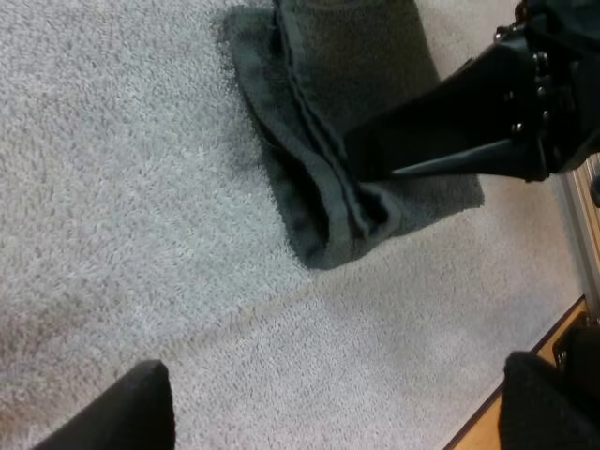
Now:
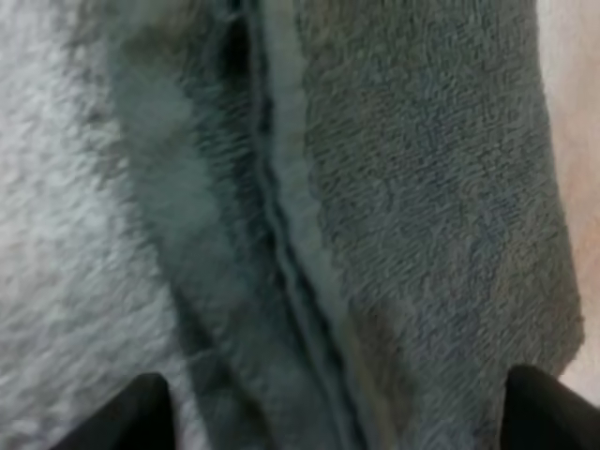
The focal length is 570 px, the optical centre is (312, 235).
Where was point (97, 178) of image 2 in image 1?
[228, 89]
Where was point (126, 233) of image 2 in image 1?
[240, 111]
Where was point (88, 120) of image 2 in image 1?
[225, 68]
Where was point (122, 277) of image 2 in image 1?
[239, 127]
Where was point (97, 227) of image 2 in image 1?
[229, 106]
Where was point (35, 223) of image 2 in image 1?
[210, 100]
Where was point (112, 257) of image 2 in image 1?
[235, 119]
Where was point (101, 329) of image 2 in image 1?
[234, 145]
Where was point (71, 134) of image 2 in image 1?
[220, 72]
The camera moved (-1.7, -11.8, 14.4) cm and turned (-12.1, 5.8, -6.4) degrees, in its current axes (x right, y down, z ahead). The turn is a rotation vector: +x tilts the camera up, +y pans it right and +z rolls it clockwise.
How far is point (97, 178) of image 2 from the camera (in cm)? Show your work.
Match in image 1: (228, 89)
Lens distortion: small
With the camera's turn undone = (228, 89) rotated by (12.1, -5.8, 6.4) degrees = (184, -66)
Disparity in y = -66 - 178 = -244 px
Pixels from centre = -66 - 235 = -301 px
Depth = (focal length * move down - pixels from centre * move ahead) / disparity = (570 * (-11.8) - (-301) * 14.4) / (-244) = (-6726 - (-4334.4)) / (-244) = -2391.6 / (-244) = 9.8 cm
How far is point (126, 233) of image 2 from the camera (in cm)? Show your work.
Match in image 1: (240, 111)
Lens distortion: small
With the camera's turn undone = (240, 111) rotated by (12.1, -5.8, 6.4) degrees = (195, -38)
Disparity in y = -38 - 233 = -271 px
Pixels from centre = -38 - 235 = -273 px
Depth = (focal length * move down - pixels from centre * move ahead) / disparity = (570 * (-11.8) - (-273) * 14.4) / (-271) = (-6726 - (-3931.2)) / (-271) = -2794.8 / (-271) = 10.3 cm
